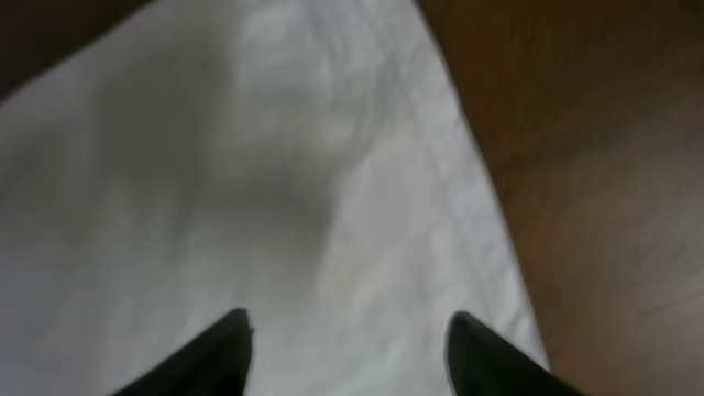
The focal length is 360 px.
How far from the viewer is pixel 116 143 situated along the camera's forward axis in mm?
219

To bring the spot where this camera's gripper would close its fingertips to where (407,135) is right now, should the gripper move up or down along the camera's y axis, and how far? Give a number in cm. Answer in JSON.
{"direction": "up", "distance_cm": 6.4}

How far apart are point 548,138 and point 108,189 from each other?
0.824ft

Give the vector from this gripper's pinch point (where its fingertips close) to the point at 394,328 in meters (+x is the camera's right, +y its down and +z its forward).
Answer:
(0.024, 0.033, 0.090)

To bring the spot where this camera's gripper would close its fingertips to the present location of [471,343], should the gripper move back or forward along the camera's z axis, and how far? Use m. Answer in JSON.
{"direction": "back", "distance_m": 0.018}

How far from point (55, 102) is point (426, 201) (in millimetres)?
242

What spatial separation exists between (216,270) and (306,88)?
117 millimetres

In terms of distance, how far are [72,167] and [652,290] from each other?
0.327 meters

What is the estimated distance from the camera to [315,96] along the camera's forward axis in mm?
180

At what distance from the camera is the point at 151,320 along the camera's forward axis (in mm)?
230

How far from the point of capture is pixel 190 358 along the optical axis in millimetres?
65

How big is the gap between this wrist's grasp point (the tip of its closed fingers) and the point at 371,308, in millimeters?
95

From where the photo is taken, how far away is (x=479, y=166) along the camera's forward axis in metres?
0.163

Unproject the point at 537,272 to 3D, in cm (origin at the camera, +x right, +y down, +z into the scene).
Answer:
(8.6, 3.4, 16.2)

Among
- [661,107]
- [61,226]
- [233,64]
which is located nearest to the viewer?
[661,107]

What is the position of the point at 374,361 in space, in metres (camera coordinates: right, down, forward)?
(0.014, 0.088, 0.190)

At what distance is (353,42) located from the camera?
0.171 m

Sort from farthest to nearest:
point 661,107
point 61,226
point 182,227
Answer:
1. point 61,226
2. point 182,227
3. point 661,107

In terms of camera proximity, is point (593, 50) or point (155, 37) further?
point (155, 37)

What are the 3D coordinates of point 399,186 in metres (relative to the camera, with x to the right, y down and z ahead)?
(0.025, -0.005, 0.174)

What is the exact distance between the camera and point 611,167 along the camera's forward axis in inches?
5.84

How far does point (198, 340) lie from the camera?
74 mm

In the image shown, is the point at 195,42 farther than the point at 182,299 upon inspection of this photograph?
No

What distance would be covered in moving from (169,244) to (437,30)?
191 millimetres

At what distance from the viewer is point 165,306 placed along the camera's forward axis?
0.738 feet

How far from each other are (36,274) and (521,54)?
0.337 m

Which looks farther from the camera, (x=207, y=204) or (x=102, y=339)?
(x=102, y=339)
